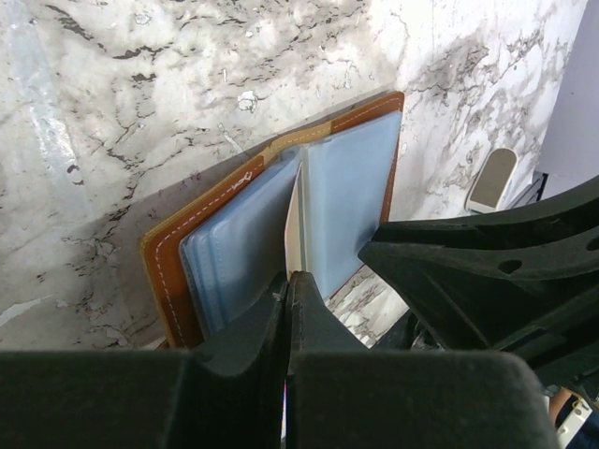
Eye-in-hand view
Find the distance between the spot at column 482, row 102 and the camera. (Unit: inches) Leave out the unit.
12.5
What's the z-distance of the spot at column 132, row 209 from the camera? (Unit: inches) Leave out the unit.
4.9
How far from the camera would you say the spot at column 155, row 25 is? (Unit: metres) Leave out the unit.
0.110
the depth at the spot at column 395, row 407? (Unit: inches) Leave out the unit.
1.2
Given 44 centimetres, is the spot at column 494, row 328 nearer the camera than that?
Yes
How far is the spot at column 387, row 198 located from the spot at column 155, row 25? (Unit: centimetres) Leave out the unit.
15.8
